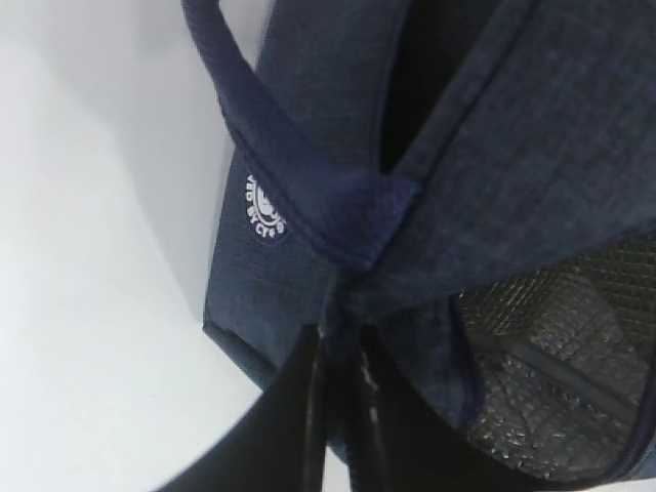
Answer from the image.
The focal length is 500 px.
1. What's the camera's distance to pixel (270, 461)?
6.6 cm
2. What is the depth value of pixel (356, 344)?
10.3 cm
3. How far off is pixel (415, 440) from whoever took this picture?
7.3 cm
